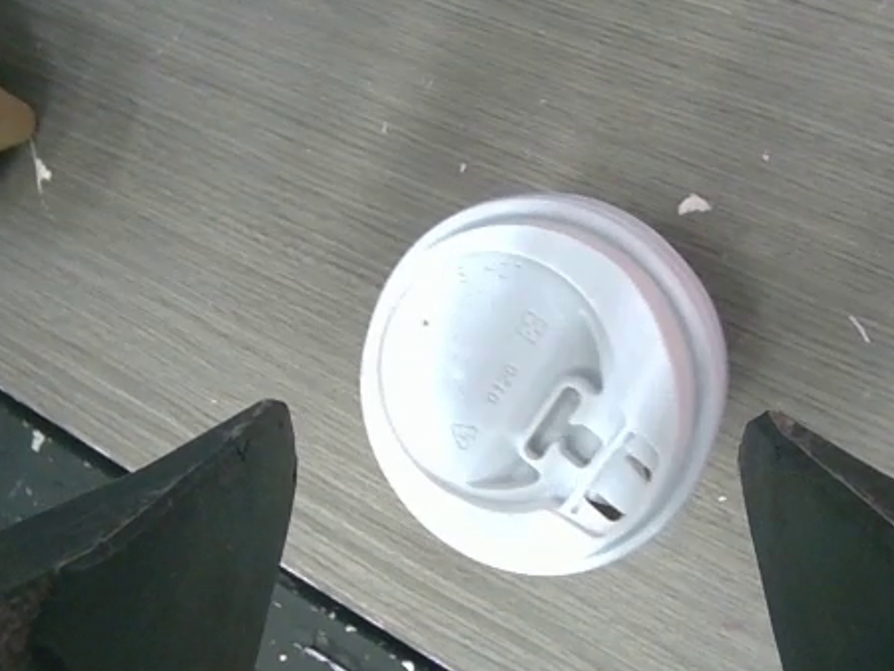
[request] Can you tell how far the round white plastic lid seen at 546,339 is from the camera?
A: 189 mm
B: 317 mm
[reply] A
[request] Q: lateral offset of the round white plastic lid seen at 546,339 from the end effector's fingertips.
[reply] right 6 mm
